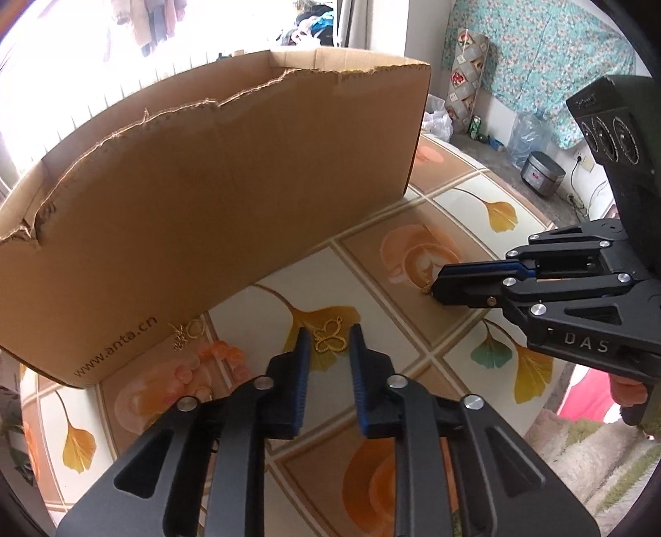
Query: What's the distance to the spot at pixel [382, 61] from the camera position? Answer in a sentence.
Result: From where the picture was taken, the spot at pixel [382, 61] is about 12.8 cm away.
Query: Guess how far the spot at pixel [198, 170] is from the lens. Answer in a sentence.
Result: From the viewpoint of this photo, the spot at pixel [198, 170] is 8.1 cm away.
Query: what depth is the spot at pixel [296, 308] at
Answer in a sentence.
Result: Looking through the camera, the spot at pixel [296, 308] is about 14.2 cm away.
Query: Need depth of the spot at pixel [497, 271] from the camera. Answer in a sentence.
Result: The spot at pixel [497, 271] has a depth from the camera of 11.3 cm.
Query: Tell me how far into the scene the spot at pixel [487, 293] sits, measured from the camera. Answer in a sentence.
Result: The spot at pixel [487, 293] appears at a camera distance of 11.0 cm.
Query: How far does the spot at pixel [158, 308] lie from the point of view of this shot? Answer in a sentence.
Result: Judging by eye, the spot at pixel [158, 308] is 11.2 cm from the camera.
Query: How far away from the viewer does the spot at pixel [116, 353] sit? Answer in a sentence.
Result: The camera's distance to the spot at pixel [116, 353] comes out to 10.5 cm.
